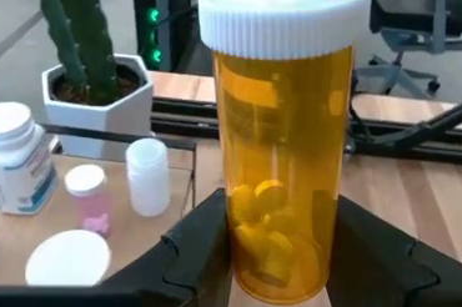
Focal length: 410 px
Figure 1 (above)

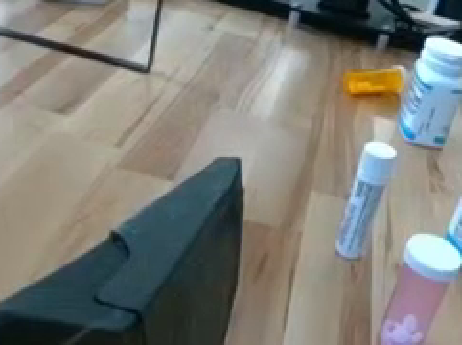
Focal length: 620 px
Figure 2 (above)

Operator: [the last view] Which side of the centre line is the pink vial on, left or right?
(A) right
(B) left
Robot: (A)
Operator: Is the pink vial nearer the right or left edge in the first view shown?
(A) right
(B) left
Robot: (B)
